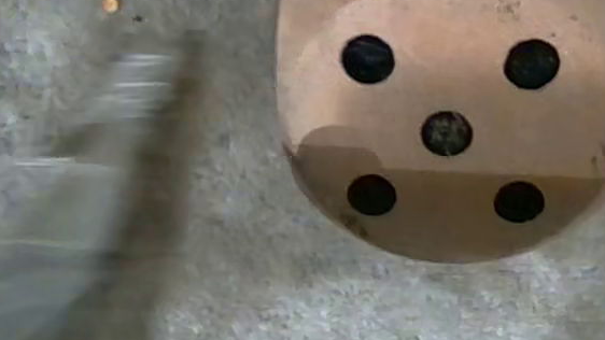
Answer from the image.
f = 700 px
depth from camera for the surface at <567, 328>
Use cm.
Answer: 18.3 cm
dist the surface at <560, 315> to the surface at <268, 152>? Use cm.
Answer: 8.8 cm
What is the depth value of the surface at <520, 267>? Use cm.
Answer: 17.7 cm
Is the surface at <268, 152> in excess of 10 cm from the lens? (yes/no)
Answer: yes
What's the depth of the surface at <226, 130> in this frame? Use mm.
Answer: 177 mm
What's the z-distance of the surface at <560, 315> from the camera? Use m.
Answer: 0.182 m
